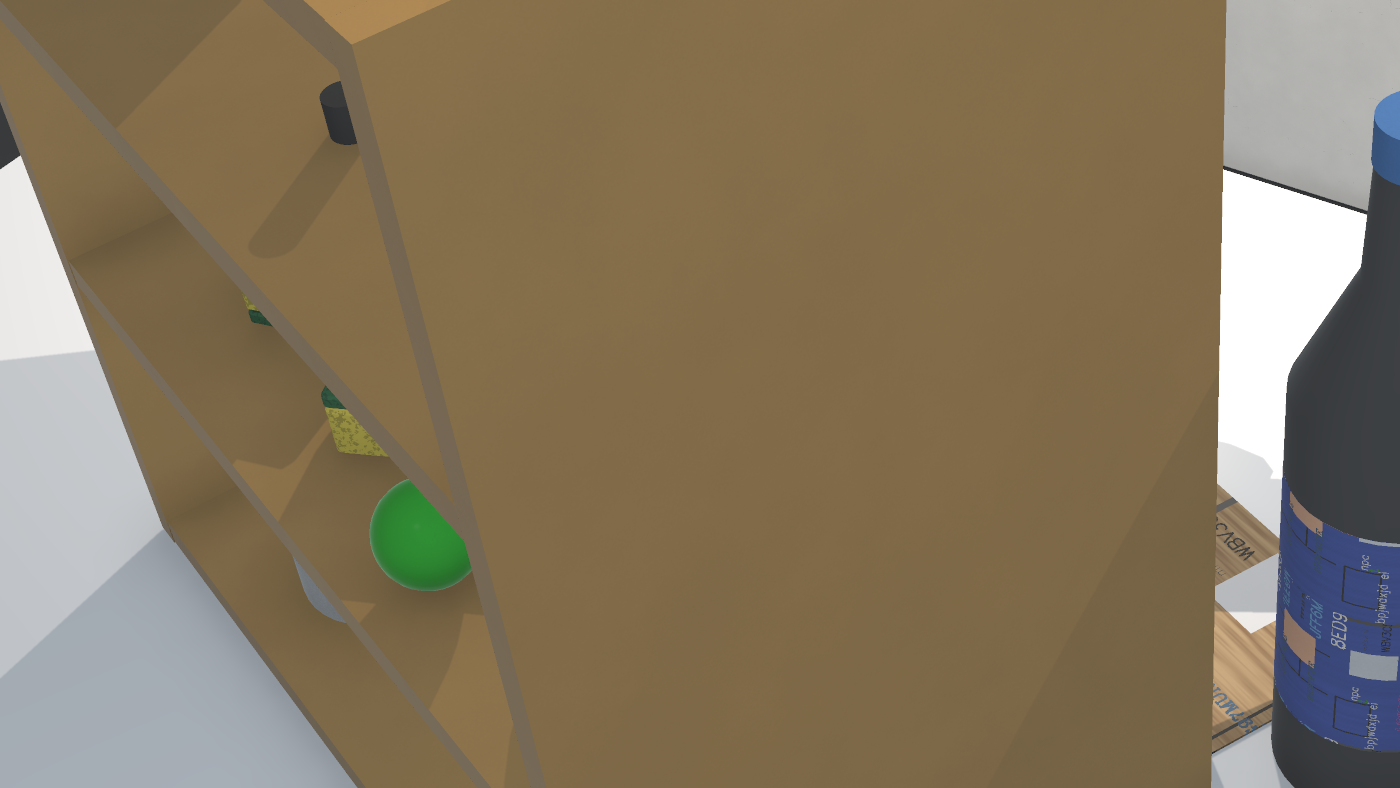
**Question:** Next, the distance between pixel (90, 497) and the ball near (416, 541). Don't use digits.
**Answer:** forty centimetres

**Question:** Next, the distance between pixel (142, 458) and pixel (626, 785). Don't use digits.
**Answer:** forty-four centimetres

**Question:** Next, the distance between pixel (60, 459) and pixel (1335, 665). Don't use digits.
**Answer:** sixty-three centimetres

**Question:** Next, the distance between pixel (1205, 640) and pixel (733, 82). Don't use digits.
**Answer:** thirty-six centimetres

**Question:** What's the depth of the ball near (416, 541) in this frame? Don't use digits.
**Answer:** eighty-two centimetres

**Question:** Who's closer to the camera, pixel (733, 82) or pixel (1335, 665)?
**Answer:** pixel (733, 82)

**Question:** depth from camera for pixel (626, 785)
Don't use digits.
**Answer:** seventy-three centimetres

